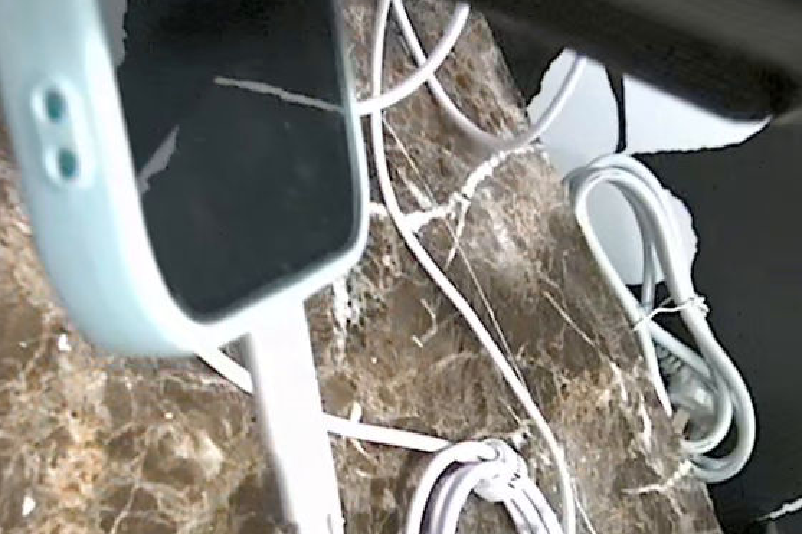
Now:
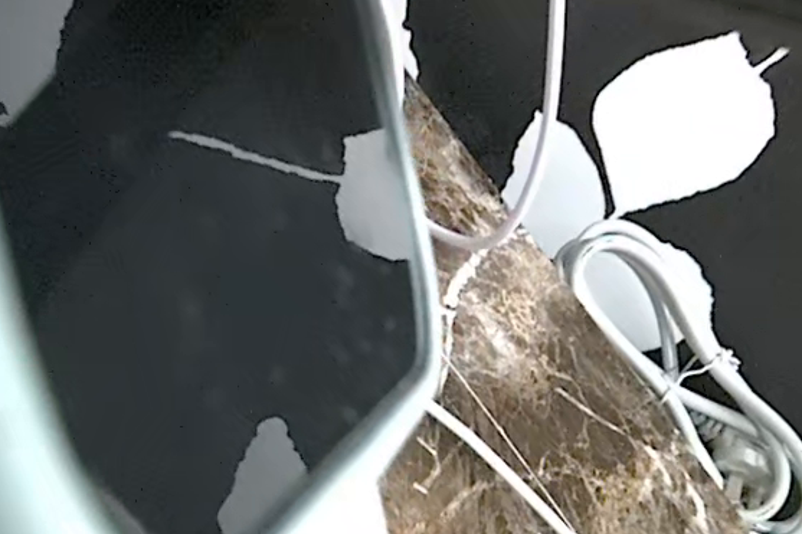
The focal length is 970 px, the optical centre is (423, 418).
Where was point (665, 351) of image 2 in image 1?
[645, 288]
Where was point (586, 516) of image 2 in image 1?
[551, 405]
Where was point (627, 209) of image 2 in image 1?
[636, 149]
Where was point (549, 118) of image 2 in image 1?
[581, 52]
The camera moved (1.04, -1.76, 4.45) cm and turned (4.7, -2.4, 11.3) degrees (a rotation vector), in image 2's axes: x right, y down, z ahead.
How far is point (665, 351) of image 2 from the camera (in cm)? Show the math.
In image 1: (645, 288)
Lens distortion: small, but non-square pixels can throw off triangulation
Depth by eye ≈ 49.1 cm
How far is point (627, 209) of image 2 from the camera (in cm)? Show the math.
In image 1: (636, 149)
Lens distortion: small, but non-square pixels can throw off triangulation
Depth by eye ≈ 52.1 cm
